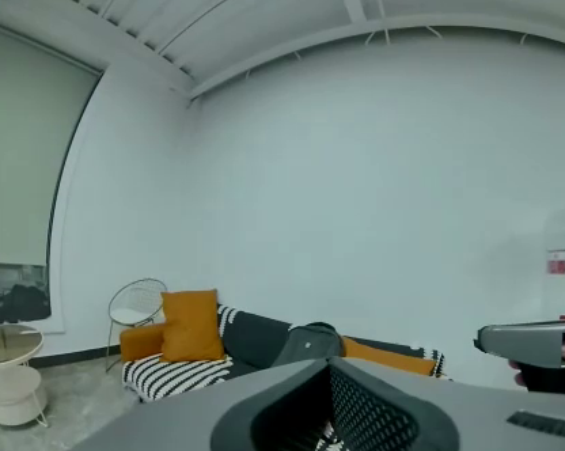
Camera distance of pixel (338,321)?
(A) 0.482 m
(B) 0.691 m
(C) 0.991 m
(C) 0.991 m
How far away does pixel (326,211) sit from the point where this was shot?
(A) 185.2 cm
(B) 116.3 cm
(B) 116.3 cm
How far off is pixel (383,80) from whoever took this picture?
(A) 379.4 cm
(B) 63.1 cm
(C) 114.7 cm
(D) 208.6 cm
(C) 114.7 cm
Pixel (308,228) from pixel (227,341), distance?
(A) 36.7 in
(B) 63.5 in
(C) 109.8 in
(A) 36.7 in
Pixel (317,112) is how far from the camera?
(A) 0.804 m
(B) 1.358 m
(B) 1.358 m
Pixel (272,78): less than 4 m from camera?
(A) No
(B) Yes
(B) Yes
